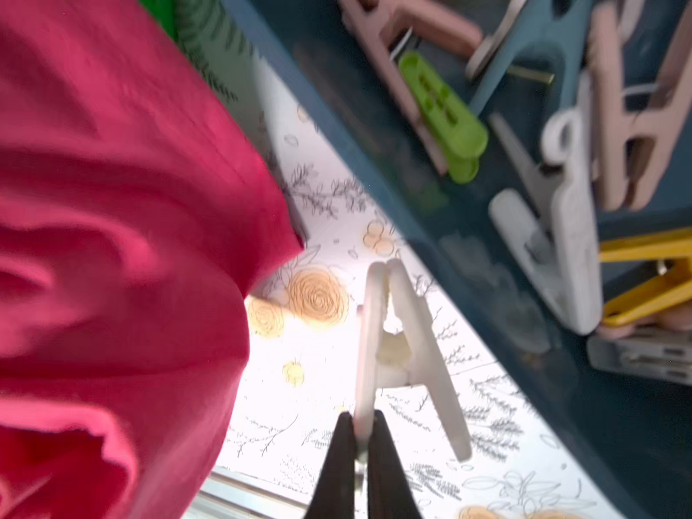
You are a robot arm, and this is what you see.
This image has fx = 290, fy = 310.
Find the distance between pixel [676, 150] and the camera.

Somewhere near 90mm.

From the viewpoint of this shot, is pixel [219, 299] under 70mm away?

No

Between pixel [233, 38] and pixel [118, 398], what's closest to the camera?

The closer one is pixel [118, 398].

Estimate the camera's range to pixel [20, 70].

Depth: 77mm.

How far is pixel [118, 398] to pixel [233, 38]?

Estimated: 151mm.

